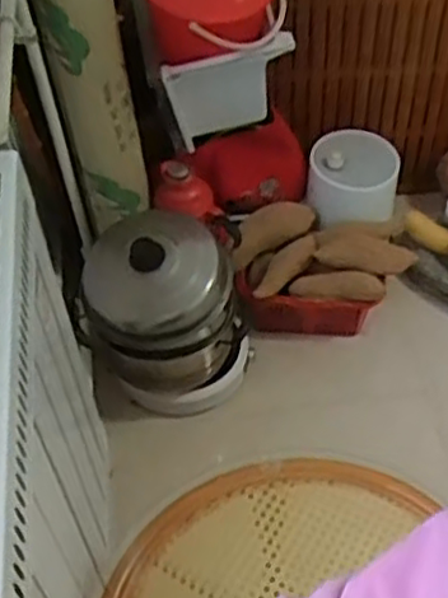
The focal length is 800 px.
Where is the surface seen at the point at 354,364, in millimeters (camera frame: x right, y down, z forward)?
(292, 147, 1762)

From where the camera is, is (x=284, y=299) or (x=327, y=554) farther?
(x=284, y=299)

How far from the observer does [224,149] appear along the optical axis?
1723 millimetres

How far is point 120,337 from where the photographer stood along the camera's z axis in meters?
1.422

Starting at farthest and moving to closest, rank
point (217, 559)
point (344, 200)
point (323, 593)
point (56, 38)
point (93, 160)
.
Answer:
point (344, 200) > point (93, 160) > point (56, 38) > point (217, 559) > point (323, 593)

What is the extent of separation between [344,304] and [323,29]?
1.887 feet

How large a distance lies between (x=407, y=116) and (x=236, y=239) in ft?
2.446

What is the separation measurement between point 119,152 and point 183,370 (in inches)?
16.56

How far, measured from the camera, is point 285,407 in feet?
5.705

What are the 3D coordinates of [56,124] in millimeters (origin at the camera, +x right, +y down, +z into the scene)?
(-290, -305, 1477)

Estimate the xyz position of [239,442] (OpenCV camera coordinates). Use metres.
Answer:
(0.035, 0.309, 1.704)

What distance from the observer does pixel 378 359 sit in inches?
69.29

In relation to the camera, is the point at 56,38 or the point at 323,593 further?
the point at 56,38

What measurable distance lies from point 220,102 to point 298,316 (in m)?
0.458

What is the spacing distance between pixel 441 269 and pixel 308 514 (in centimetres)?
96.8

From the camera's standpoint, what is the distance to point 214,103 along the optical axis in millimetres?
1565

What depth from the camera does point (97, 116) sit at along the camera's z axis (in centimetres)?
147.9

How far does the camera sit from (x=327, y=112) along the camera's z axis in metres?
1.786

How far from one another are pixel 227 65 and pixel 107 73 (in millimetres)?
209

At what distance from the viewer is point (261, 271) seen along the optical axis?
1641 millimetres

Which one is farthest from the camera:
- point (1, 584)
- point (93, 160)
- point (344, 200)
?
point (344, 200)

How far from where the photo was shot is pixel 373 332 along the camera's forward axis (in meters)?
1.761

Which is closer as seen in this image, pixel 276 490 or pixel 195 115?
pixel 276 490
